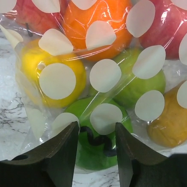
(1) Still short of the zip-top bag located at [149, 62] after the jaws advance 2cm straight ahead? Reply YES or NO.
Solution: YES.
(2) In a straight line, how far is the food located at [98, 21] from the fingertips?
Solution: Distance is 8.8cm.
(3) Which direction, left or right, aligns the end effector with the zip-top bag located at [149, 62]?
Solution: Right!
